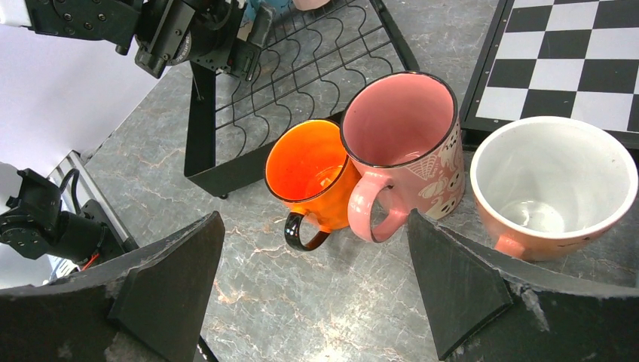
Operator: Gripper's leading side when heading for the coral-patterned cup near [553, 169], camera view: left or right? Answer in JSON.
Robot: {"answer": "right"}
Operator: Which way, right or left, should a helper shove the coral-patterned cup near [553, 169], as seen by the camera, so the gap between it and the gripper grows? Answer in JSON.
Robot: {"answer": "right"}
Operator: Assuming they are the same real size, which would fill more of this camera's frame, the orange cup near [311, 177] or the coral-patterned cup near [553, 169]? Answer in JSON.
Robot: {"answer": "the coral-patterned cup"}
